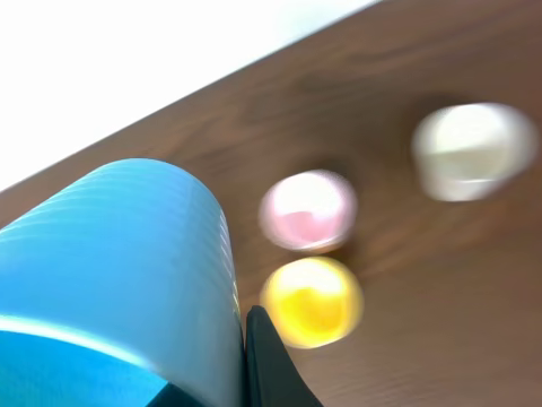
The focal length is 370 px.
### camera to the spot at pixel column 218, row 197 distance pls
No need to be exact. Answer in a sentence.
The camera is 49 centimeters from the spot at pixel column 218, row 197.

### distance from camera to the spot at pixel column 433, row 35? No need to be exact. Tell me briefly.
Roughly 48 centimeters.

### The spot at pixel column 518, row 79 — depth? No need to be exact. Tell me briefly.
43 centimeters.

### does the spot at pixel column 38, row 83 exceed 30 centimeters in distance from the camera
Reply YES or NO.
YES

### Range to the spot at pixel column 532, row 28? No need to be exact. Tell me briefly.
Roughly 44 centimeters from the viewpoint.

